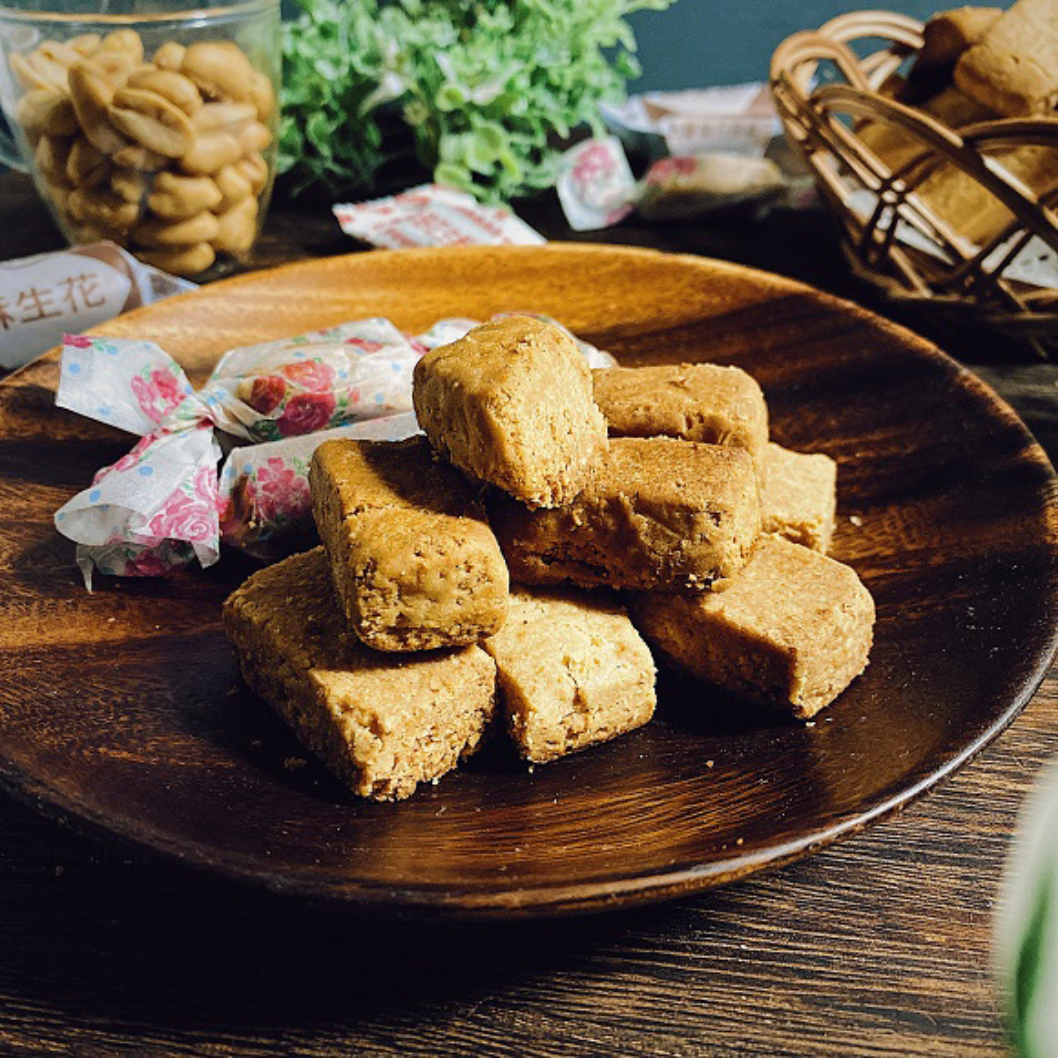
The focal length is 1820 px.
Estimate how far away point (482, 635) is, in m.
0.36
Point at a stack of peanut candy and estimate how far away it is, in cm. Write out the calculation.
Location: (564, 551)
Edge pixels: (230, 633), (832, 502)
Span in the image = √((832 − 230)² + (633 − 502)²) = 616 px
Actual span ≈ 12.5 cm
Depth = focal length × actual span ÷ span in the image = 1820 × 12.5 ÷ 616 = 36.9 cm
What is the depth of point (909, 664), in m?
0.38
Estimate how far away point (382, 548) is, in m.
0.35
